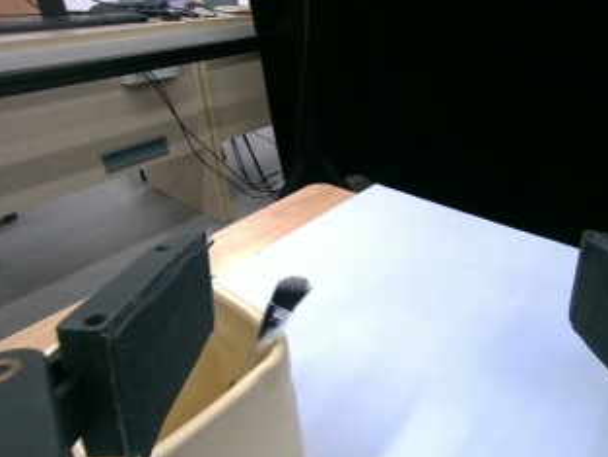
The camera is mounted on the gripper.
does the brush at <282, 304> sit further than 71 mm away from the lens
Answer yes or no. yes
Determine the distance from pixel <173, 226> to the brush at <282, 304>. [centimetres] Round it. roughly 168 cm
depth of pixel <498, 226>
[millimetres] roughly 432 mm
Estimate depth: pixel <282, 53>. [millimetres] roughly 1251 mm
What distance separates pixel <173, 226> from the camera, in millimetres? roughly 1764 mm
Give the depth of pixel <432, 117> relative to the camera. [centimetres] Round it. roughly 124 cm
